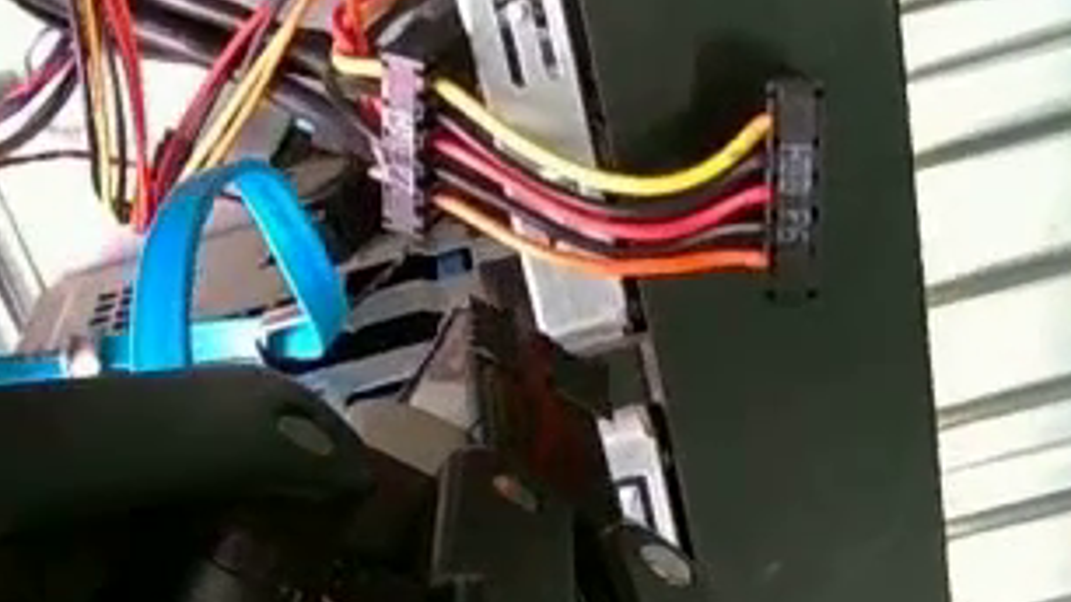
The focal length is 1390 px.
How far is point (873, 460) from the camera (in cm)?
19.0
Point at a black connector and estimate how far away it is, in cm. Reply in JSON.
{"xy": [796, 99], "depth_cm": 14.9}
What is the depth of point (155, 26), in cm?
26.3
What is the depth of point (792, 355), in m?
0.182
